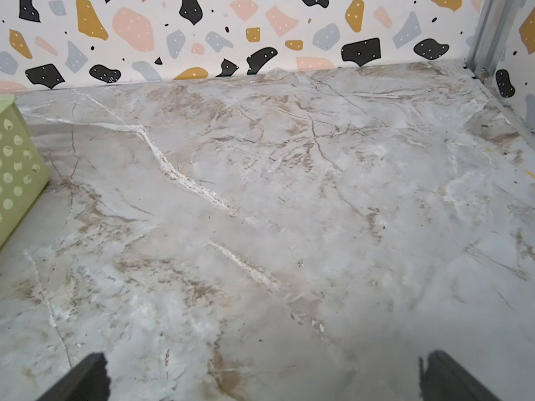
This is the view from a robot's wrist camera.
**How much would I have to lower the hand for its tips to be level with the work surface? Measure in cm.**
The tips are 10.7 centimetres up.

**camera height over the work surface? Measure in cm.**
It's 20.9 centimetres up.

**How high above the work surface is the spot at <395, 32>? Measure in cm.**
It's 2.4 centimetres up.

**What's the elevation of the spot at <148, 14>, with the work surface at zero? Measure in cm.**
Its height is 7.3 centimetres.

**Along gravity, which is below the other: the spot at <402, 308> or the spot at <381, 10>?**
It's the spot at <402, 308>.

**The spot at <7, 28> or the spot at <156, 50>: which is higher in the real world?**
It's the spot at <7, 28>.

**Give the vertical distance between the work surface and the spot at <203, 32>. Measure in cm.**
It's 4.5 centimetres up.

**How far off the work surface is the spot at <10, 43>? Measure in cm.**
It's 5.3 centimetres up.

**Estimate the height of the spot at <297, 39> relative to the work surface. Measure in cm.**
It's 2.5 centimetres up.

